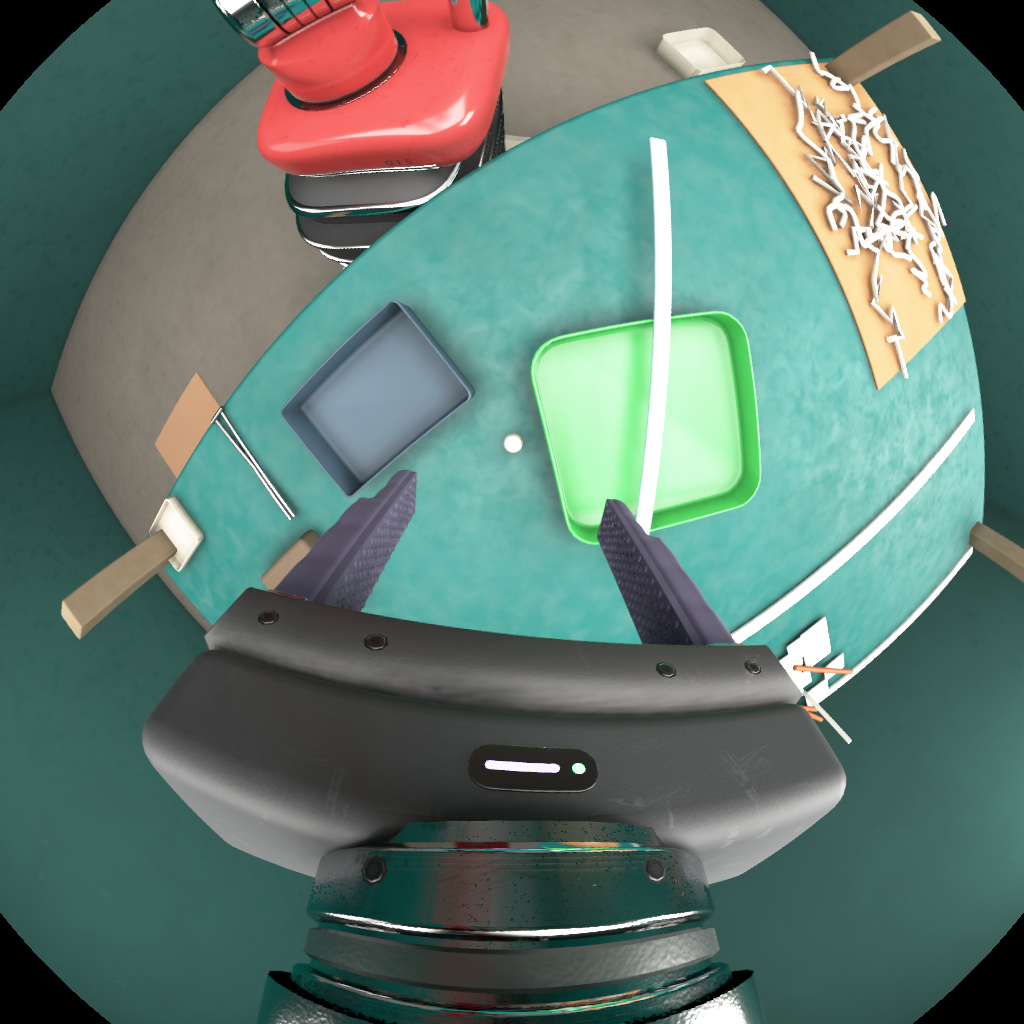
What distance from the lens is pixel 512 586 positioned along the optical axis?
618 millimetres

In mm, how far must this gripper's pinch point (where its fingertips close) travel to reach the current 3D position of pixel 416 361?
363

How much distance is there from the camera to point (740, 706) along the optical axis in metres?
0.06

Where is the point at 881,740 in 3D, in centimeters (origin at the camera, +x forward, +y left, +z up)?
(104.0, -177.5, -109.7)

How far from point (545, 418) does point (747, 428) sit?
0.30m

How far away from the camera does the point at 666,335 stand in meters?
0.42

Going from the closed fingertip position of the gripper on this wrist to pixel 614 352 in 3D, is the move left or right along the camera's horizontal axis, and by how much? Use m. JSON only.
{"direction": "right", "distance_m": 0.137}

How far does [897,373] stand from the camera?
460 millimetres

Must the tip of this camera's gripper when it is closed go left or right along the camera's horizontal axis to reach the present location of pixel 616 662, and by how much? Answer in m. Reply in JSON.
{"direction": "right", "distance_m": 0.022}

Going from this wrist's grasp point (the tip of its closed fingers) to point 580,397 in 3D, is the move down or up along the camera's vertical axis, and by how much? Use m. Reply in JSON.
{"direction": "up", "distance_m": 0.149}

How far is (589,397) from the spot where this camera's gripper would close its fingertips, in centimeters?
34.7

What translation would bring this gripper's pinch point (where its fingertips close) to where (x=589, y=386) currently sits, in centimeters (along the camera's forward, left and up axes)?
(28.9, -10.4, 16.4)

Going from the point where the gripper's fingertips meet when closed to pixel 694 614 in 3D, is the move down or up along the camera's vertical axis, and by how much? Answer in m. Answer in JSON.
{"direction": "down", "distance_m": 0.036}

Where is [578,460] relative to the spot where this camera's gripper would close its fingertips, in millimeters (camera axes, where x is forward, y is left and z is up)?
(327, -93, 68)

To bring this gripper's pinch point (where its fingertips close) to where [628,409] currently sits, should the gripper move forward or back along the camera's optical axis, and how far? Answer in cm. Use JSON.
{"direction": "forward", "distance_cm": 30.0}

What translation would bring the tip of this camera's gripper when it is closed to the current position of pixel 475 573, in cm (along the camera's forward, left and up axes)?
(40.1, 5.6, -10.0)

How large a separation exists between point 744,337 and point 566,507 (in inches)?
13.80

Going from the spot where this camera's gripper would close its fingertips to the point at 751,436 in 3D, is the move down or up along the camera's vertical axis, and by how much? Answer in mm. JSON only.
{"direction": "up", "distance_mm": 105}

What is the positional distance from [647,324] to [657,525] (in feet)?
0.91

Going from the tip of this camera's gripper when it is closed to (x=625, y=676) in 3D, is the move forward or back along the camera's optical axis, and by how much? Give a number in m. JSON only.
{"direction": "back", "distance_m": 0.138}
